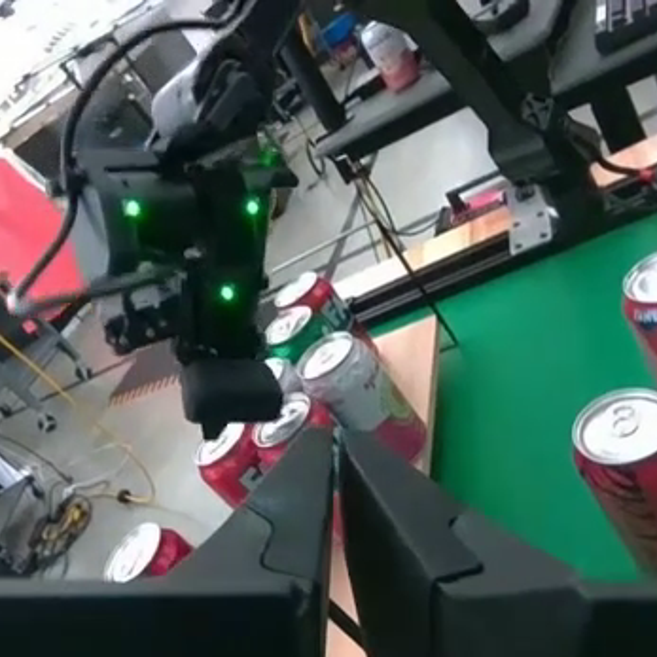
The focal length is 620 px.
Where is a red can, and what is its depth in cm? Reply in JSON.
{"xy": [228, 462], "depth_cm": 48.5}
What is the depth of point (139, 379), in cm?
378.7
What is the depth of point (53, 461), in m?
3.68
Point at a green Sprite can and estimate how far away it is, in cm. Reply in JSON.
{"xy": [300, 328], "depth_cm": 57.3}
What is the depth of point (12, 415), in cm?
456.1
